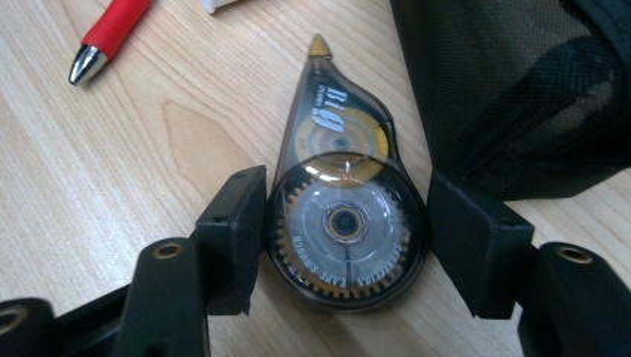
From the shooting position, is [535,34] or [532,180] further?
[532,180]

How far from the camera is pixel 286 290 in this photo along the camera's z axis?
0.315 ft

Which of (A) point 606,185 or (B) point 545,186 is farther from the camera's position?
(A) point 606,185

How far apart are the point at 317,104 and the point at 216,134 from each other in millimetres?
46

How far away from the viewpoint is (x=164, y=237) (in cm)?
10.8

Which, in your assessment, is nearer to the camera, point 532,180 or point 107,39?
point 532,180

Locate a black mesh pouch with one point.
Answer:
(514,82)

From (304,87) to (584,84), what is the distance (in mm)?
70

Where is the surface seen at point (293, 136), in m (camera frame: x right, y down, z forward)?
(-0.006, -0.012, 0.096)

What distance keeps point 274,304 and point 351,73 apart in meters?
0.095

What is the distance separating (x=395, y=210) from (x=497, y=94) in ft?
0.124

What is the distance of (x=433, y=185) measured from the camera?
0.295 feet

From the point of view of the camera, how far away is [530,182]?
91 mm

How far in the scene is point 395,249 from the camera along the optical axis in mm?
83

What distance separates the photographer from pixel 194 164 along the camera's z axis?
0.118m

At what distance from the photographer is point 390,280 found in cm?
8.2

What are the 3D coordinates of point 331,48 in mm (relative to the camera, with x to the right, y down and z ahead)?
(7, -57, 142)

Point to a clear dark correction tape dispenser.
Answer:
(338,149)

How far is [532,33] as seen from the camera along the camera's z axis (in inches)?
2.68
